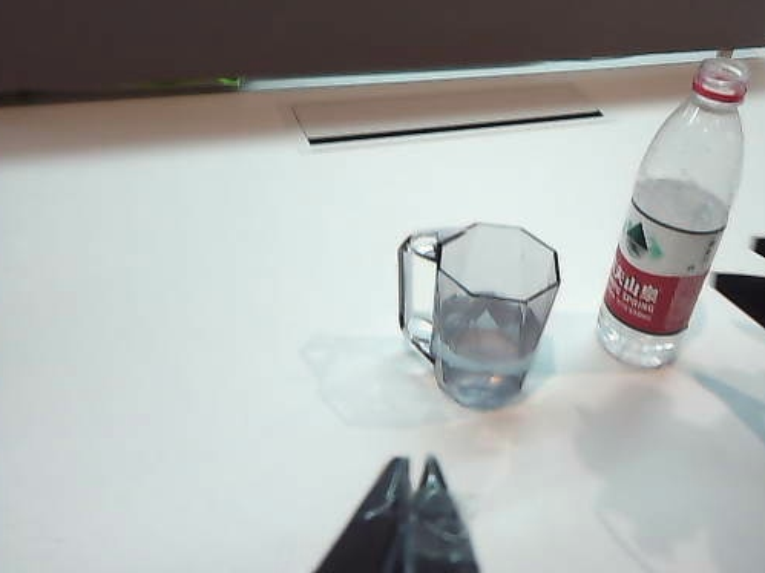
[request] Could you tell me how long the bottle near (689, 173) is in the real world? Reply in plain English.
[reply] Physically, the bottle near (689, 173) is about 22.9 centimetres in length.
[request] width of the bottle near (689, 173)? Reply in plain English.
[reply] The bottle near (689, 173) is roughly 6.3 centimetres across.
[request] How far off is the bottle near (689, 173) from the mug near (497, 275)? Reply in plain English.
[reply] The actual distance between the mug near (497, 275) and the bottle near (689, 173) is close to 14.3 centimetres.
